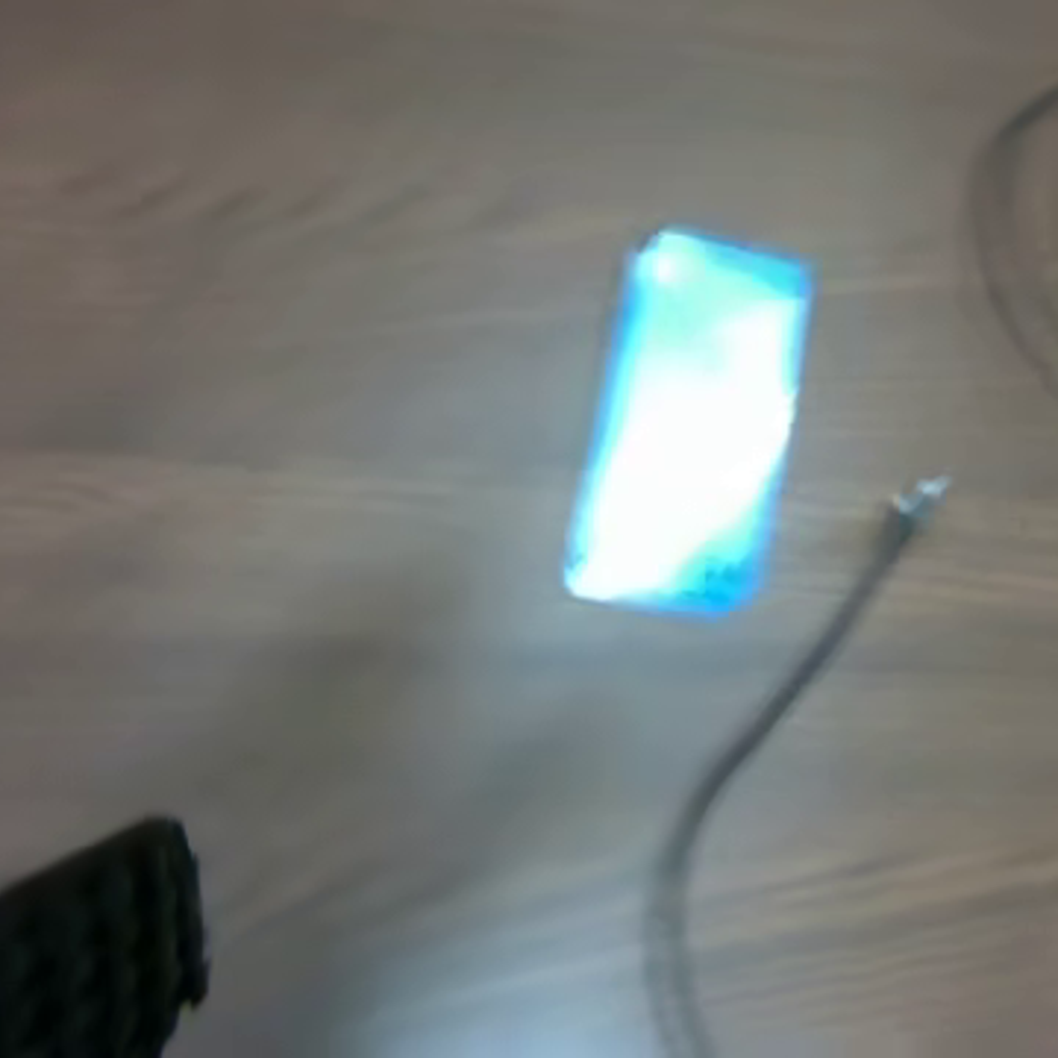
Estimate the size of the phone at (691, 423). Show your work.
Physical span ≈ 17.1 cm
Edge pixels: (655, 609), (727, 243)
Apparent span = √((727 - 655)² + (609 - 243)²) = 373 px
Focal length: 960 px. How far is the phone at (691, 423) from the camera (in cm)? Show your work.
Distance = focal length · physical span / apparent span = 960 · 17.1 / 373 = 44.0 cm
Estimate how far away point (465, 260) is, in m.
0.418
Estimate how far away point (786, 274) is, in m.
0.446
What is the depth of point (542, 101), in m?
0.432
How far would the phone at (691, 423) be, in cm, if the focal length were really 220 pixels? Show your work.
Distance = focal length · physical span / apparent span = 220 · 17.1 / 373 = 10.1 cm
